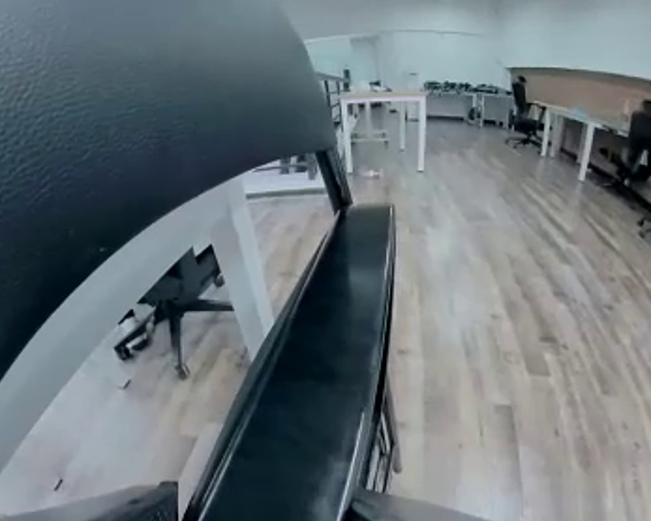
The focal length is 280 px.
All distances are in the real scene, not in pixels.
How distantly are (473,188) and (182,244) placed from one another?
9.199ft

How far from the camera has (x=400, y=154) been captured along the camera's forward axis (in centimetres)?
372.9

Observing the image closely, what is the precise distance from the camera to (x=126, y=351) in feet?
3.430

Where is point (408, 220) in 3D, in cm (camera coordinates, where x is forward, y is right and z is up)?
(200.0, 55.0, 27.7)

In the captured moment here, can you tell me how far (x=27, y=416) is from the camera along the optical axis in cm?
10.1

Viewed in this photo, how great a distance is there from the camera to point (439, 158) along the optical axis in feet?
11.573

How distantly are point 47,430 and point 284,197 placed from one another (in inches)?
94.76

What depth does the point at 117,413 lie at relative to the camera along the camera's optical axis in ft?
2.631

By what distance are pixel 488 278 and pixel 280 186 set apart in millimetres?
1863

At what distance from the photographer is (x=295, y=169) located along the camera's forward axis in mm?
2887

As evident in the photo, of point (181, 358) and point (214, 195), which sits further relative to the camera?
point (181, 358)

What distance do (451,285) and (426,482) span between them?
3.023 ft

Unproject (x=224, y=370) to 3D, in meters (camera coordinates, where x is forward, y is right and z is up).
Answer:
(1.005, -0.391, -0.423)

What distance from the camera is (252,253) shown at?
17.15 inches

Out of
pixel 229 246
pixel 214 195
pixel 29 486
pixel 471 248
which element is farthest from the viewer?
pixel 471 248

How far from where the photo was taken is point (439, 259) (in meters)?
1.564

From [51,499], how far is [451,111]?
7798 mm

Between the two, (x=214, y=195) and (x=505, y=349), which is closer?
(x=214, y=195)

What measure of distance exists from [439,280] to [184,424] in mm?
1297

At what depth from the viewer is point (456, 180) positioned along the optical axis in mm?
2771

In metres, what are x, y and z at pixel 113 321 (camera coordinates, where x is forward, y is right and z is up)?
(0.189, -0.173, -0.042)

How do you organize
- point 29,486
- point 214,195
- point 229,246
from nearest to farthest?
point 214,195, point 229,246, point 29,486

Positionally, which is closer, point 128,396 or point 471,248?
point 128,396
